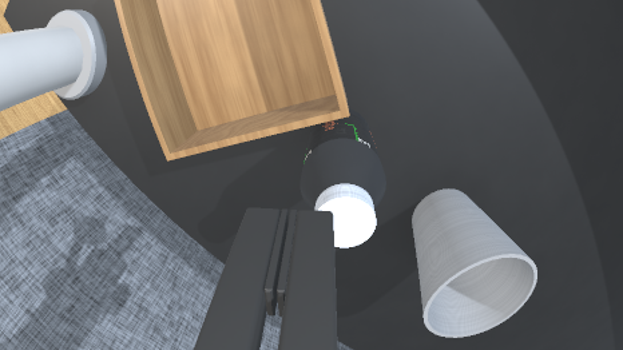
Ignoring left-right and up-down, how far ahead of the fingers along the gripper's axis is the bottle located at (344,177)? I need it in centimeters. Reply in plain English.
Looks like 5.2 centimetres.
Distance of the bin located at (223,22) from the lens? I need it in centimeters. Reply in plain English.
23.1 centimetres or so.
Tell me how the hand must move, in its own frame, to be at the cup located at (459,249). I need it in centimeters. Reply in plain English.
I'd say 10.4 centimetres right, 7.0 centimetres down and 6.2 centimetres forward.
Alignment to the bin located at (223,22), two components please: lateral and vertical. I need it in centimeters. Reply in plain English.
Adjust 6.8 centimetres left and 7.1 centimetres up.
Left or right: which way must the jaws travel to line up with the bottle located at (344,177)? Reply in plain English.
It's right for the bottle located at (344,177).
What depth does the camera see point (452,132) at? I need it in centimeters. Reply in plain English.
Looks like 25.2 centimetres.
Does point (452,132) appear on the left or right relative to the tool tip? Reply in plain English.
Right.
